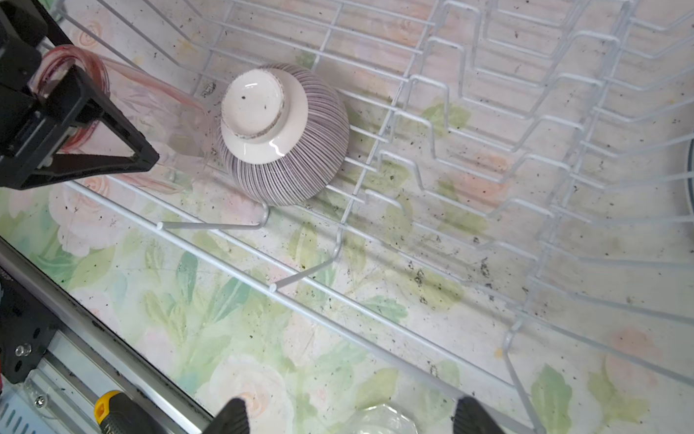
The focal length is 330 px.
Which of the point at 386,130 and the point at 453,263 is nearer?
the point at 453,263

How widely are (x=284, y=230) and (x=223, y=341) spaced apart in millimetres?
109

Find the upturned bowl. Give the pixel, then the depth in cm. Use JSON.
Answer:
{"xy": [287, 140], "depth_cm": 23.7}

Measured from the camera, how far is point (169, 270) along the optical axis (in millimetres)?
322

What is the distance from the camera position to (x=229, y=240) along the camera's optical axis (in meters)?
0.309

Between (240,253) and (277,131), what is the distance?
5.00 inches

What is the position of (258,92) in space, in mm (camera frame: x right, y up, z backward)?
(-62, 81, -235)

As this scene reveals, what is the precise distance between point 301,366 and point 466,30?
0.313 metres

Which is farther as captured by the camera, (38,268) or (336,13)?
(38,268)

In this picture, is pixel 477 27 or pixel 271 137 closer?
pixel 271 137

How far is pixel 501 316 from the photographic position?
25.3cm

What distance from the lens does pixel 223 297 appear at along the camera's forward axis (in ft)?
1.000

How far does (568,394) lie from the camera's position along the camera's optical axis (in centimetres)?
23.4

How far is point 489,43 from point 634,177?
0.154 meters

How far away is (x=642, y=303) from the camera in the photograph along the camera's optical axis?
235mm

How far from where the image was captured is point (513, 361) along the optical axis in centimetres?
24.6

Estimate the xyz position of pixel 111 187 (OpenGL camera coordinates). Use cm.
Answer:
(-24.9, 2.9, -35.4)

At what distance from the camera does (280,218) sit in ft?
1.005
